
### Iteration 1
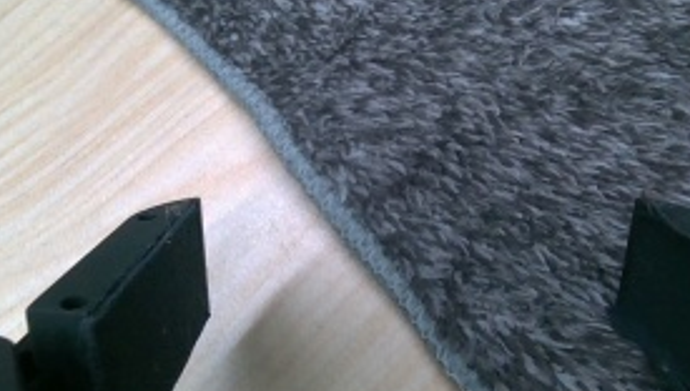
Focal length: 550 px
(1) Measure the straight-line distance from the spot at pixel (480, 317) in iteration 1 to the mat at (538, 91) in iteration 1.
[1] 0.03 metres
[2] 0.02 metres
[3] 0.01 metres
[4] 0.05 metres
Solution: 4

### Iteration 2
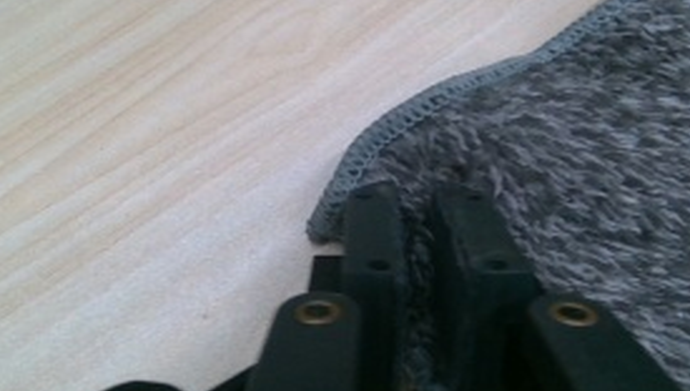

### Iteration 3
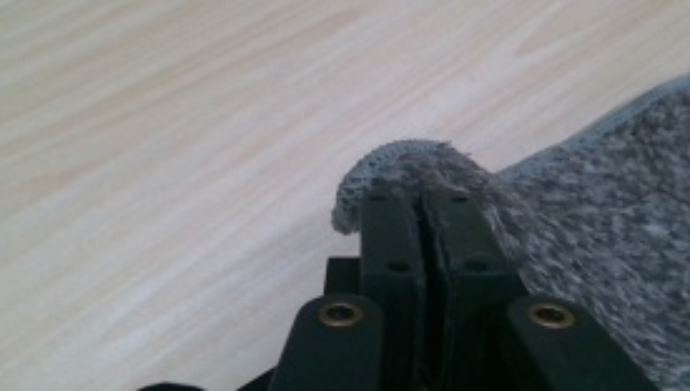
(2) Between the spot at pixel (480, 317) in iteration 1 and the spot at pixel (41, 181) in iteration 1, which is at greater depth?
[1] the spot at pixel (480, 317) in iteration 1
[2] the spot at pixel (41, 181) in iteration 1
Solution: 2

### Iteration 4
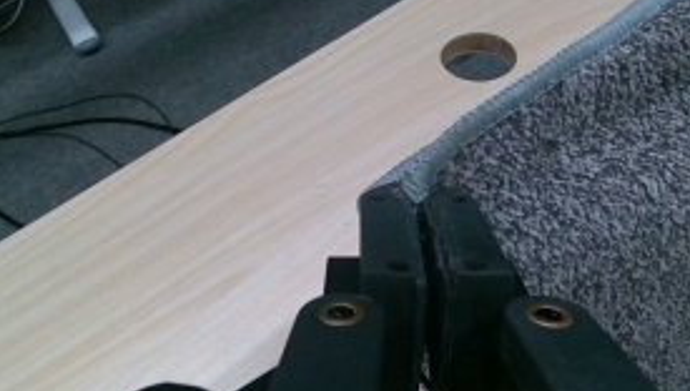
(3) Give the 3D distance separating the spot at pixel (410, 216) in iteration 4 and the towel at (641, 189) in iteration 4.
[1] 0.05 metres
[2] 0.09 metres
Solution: 1
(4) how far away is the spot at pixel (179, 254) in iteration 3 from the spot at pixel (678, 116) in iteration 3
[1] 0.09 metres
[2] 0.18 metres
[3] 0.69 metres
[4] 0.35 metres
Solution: 2
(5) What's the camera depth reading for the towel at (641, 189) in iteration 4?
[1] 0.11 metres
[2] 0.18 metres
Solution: 1
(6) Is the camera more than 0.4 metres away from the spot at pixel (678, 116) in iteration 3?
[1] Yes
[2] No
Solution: 2
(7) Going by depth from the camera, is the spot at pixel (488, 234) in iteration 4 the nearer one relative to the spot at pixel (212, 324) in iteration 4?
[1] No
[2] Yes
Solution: 2
